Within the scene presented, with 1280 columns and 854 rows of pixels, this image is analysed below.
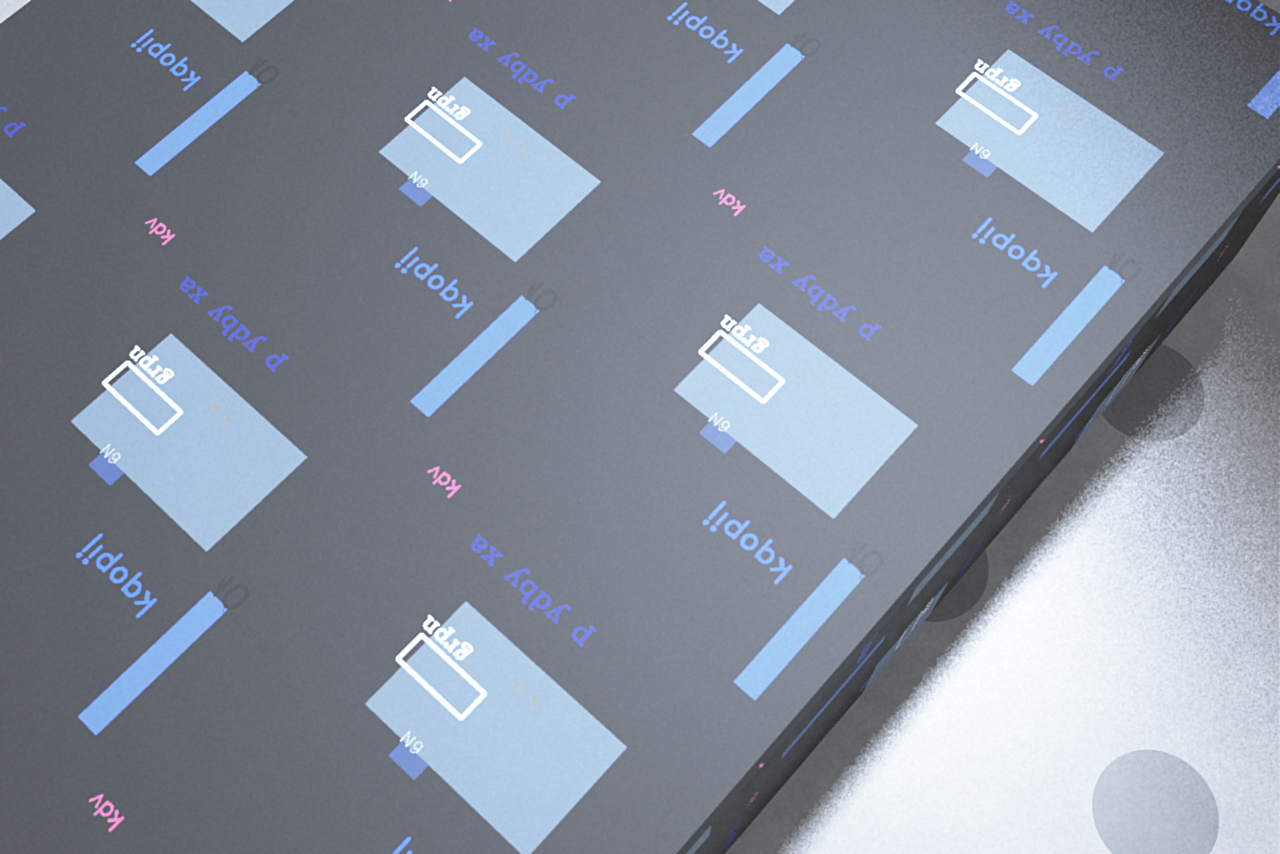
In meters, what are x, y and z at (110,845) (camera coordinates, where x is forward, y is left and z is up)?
(0.174, 0.062, -0.049)

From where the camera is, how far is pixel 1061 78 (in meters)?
0.215

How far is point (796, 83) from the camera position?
8.49 inches

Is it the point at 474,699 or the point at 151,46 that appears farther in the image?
the point at 151,46

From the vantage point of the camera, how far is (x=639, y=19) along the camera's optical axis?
0.221 m

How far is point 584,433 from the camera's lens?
0.194 meters

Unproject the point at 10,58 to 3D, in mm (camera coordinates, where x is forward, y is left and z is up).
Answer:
(220, 93, 54)

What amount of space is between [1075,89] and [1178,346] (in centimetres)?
6.5

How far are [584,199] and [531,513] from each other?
0.154 feet

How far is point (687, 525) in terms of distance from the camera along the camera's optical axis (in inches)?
7.43

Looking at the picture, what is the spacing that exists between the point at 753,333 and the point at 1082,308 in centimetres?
4.4

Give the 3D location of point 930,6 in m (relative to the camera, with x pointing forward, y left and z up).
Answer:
(0.221, -0.043, 0.062)

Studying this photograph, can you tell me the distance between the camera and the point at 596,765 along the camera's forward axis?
6.96 inches

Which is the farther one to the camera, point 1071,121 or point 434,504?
point 1071,121

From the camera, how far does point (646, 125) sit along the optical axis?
213mm

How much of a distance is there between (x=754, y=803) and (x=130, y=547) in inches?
3.55

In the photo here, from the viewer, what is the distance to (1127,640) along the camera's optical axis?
0.786 ft

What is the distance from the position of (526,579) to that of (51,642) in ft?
0.193

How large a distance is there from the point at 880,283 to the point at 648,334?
3.2 centimetres

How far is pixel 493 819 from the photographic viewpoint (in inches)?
6.87
